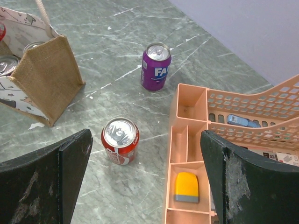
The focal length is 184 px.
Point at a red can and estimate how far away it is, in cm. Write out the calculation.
Position in the image: (120, 140)
Edges: (100, 137), (137, 144)
Apparent size = sqrt((137 - 100)**2 + (144 - 137)**2) = 38 px
Actual size ~ 6.1 cm
Distance = focal length * actual size / apparent size = 184 * 6.1 / 38 = 29.5 cm
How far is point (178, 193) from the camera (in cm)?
33.3
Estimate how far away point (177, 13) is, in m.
0.654
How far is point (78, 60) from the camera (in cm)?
50.5
